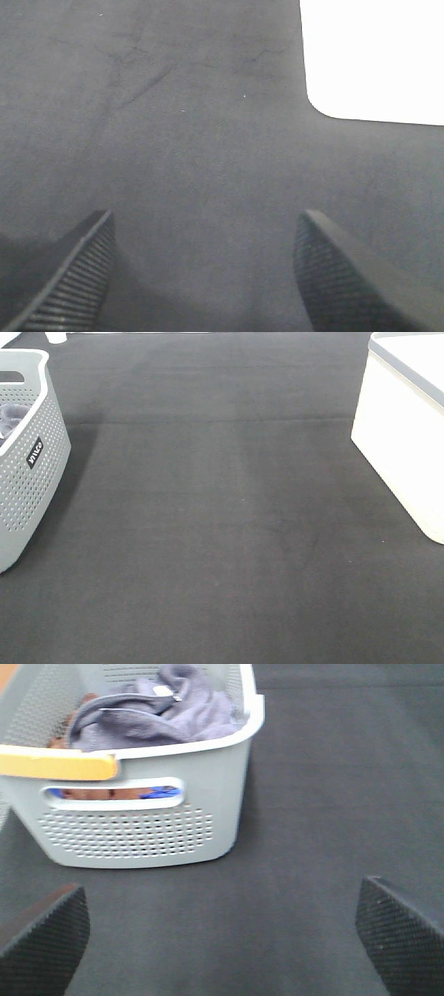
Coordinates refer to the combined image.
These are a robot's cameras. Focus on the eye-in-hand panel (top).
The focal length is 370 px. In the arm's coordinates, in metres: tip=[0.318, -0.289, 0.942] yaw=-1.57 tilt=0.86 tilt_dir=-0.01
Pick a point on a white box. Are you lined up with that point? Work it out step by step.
White box: at (374, 40)
Spot straight below the gripper: (194, 301)
Gap right in the image ≈ 0.221 m
Gap up in the image ≈ 0.302 m
Image right, in the arm's axes = (cos(yaw), sin(yaw)) = (cos(-1.57), sin(-1.57)) = (0.001, -1.000)
Image up, in the arm's axes = (-sin(yaw), cos(yaw)) = (1.000, 0.001)
Move = gap right * image right + gap up * image up = 0.221 * (0.001, -1.000) + 0.302 * (1.000, 0.001) = (0.302, -0.221) m
New position = tip + move = (0.318, -0.289) + (0.302, -0.221) = (0.620, -0.510) m
Length of the move = sqrt(0.302^2 + (-0.221)^2) = 0.374 m
Lined up (within 0.02 m)? 0.374 >= 0.02, so no
